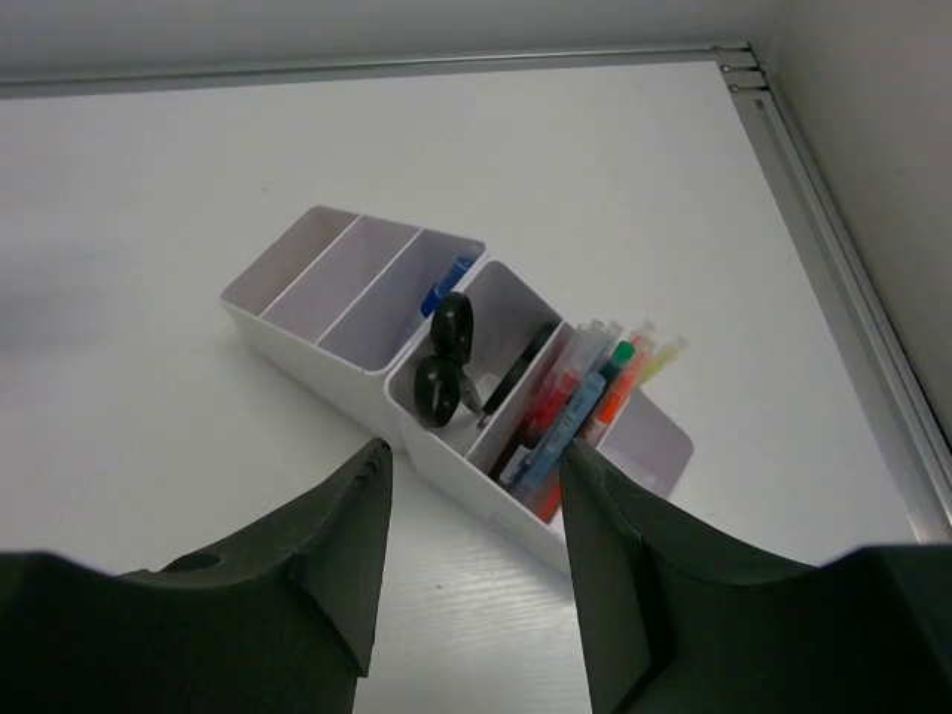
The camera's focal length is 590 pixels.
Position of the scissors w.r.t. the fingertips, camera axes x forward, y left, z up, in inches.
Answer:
(4.6, 0.7, 0.5)
